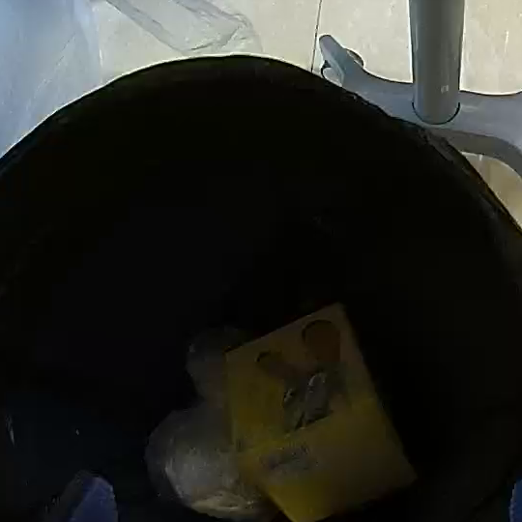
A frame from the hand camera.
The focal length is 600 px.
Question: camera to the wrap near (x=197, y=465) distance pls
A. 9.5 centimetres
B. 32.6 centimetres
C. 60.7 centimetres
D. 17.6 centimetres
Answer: B. 32.6 centimetres

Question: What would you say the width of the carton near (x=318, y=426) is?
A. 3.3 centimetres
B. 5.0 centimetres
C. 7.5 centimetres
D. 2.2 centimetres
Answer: C. 7.5 centimetres

